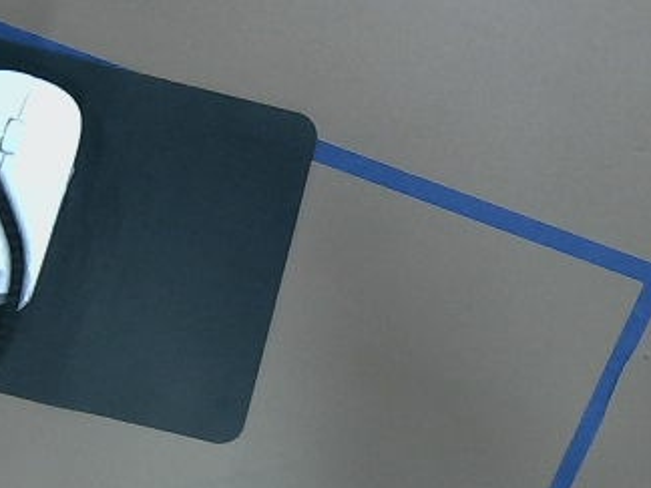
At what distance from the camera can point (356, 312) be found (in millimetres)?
442

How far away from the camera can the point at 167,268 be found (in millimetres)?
434

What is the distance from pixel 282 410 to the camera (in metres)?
0.45

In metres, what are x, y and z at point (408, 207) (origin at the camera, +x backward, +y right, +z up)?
(-0.433, 0.039, 0.017)

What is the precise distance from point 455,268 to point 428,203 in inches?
1.31

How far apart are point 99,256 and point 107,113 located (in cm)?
6.7

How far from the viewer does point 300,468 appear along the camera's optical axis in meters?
0.46

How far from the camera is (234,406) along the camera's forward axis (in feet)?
1.47

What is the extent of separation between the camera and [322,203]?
431 mm

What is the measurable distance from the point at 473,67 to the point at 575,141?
0.193 feet

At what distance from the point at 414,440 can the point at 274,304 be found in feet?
0.32

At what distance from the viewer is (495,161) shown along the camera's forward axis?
430mm

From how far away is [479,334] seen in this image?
447 millimetres

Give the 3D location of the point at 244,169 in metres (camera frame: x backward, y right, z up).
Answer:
(-0.426, -0.038, 0.034)

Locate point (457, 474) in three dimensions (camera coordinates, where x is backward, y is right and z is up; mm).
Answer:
(-460, 64, -113)

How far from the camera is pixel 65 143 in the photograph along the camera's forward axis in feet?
1.32

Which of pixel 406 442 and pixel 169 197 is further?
pixel 406 442
